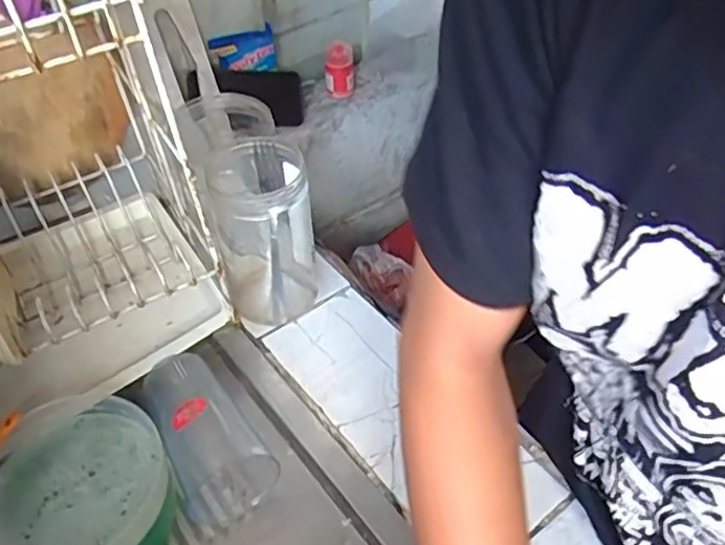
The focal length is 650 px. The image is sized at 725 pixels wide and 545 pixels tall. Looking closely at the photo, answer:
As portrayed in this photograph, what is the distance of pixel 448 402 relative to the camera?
0.34m

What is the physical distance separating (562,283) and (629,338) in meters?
0.04

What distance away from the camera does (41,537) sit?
47.8 centimetres

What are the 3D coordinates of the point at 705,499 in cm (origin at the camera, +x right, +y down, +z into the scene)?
(16.2, 10.7, 30.5)

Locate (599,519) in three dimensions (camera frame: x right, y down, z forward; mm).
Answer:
(169, 176, 460)

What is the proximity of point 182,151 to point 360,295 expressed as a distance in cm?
26.2

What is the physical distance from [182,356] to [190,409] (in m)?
0.07

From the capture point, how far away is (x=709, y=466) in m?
0.29

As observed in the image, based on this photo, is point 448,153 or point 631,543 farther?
point 631,543

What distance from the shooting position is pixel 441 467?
0.34 meters

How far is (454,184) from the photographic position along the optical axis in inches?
11.89

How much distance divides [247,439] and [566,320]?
1.168 feet

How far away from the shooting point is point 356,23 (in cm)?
99.7

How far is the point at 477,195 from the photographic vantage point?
293 mm

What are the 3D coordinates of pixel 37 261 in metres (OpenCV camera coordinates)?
(-0.337, -0.011, 0.670)

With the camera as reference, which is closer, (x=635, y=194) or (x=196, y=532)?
(x=635, y=194)

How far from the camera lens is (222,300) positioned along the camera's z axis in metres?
0.60

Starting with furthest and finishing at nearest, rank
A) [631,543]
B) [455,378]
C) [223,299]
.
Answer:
[223,299]
[631,543]
[455,378]

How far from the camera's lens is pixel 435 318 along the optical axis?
0.35m

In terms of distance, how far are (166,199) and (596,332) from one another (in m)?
0.60

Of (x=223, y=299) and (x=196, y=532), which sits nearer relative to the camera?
(x=196, y=532)

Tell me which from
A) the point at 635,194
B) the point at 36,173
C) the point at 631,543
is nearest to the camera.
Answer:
the point at 635,194

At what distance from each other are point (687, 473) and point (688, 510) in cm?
3.4
